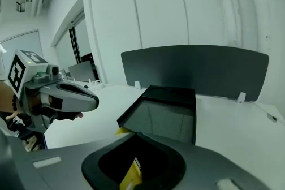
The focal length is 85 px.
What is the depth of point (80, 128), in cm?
31.4
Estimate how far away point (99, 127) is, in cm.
31.3
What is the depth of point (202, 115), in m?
0.28
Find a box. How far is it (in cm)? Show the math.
Location: (165, 112)
Edges: (132, 104), (196, 117)
Size in pixels = sqrt((196 - 132)^2 + (117 - 104)^2) = 65 px
Actual size: about 20.8 cm
Distance = focal length * actual size / size in pixels = 85 * 20.8 / 65 = 27.2 cm
